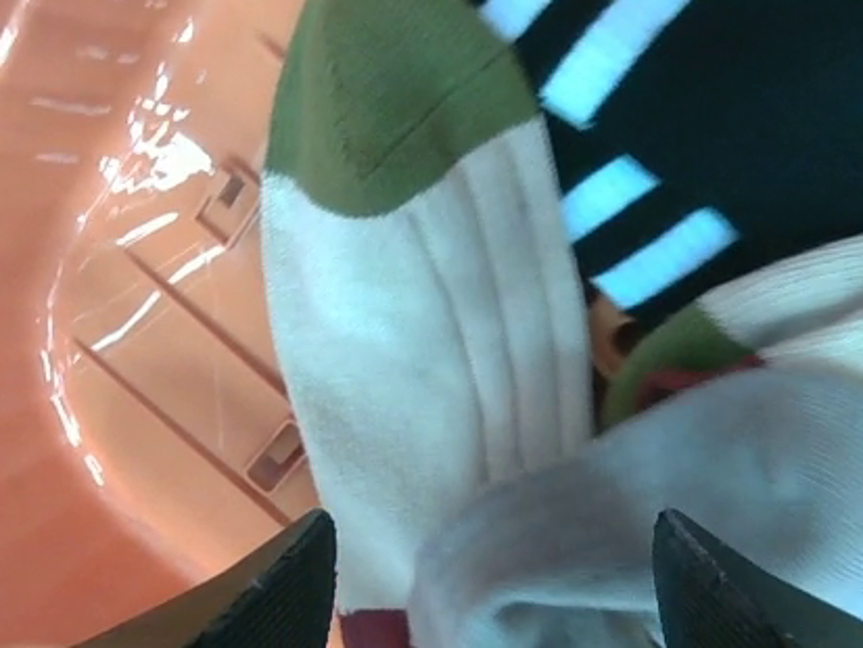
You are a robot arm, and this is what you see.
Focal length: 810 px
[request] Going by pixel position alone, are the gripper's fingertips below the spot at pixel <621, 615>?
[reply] no
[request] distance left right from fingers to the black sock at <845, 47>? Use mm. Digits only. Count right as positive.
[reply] +61
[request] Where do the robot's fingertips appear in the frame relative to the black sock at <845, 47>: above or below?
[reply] below
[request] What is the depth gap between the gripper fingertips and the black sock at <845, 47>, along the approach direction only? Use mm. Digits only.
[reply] 59
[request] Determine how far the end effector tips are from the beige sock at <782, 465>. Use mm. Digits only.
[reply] 53
